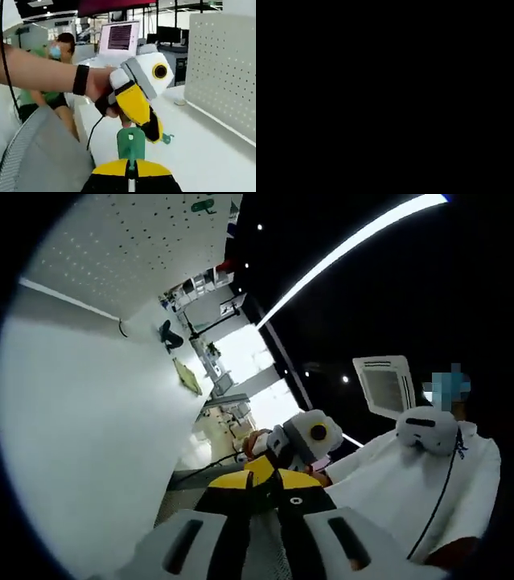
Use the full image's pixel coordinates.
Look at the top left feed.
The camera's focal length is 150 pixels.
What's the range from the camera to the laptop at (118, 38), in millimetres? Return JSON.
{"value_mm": 876}
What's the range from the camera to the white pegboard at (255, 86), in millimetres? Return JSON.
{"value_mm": 300}
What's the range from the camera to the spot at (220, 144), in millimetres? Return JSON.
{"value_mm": 355}
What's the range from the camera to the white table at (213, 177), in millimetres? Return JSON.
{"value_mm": 260}
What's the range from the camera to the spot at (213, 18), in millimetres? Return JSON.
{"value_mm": 382}
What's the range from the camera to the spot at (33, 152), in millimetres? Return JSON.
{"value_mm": 183}
